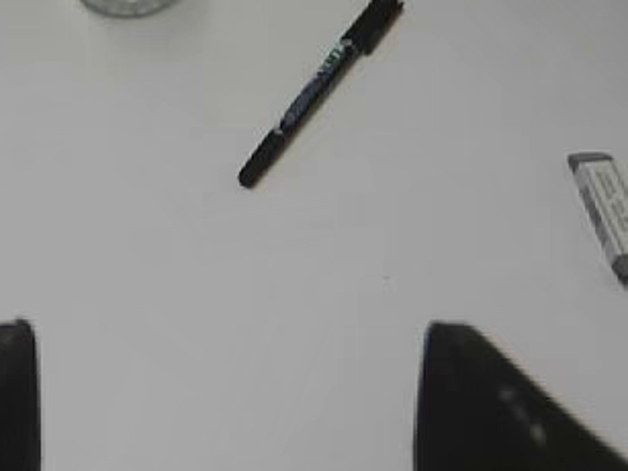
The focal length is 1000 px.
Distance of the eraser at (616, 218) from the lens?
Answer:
428 millimetres
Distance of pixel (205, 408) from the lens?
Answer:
378 millimetres
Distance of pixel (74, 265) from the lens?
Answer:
409 millimetres
